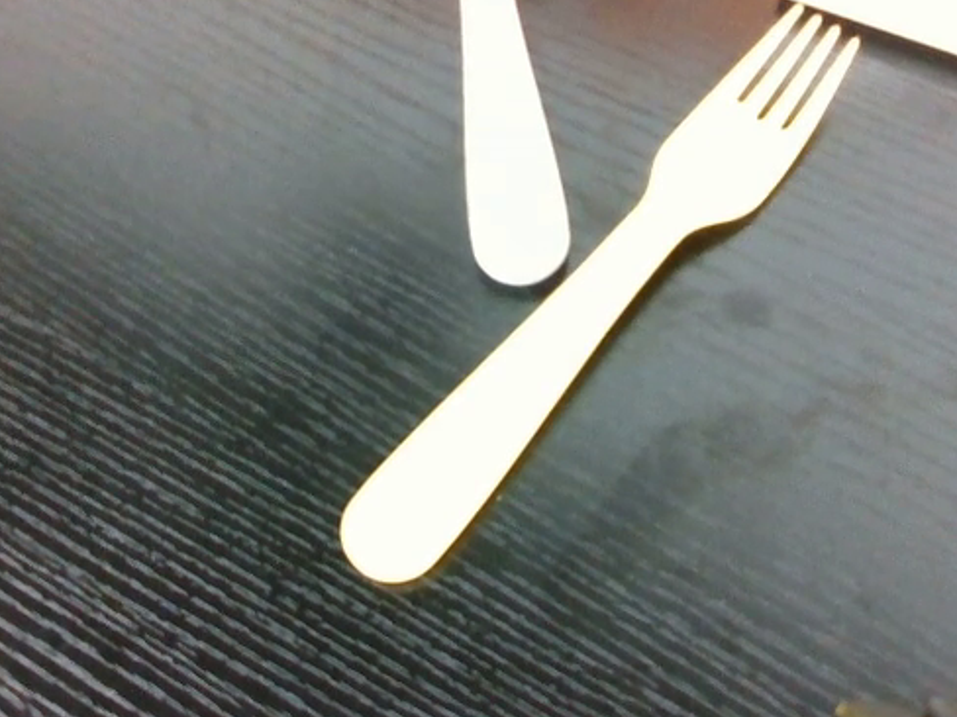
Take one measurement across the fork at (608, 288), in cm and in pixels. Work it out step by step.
Physical span ≈ 17.9 cm
Edge pixels: (357, 567), (839, 32)
Span in pixels = √((839 - 357)² + (567 - 32)²) = 720 px
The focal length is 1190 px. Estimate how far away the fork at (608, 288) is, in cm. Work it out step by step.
Distance from the camera = focal length · physical span / span in pixels = 1190 · 17.9 / 720 = 29.6 cm
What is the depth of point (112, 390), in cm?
28.3
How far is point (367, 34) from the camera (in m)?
0.311
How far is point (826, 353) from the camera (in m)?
0.273
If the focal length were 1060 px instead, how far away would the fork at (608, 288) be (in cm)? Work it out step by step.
Distance from the camera = focal length · physical span / span in pixels = 1060 · 17.9 / 720 = 26.4 cm
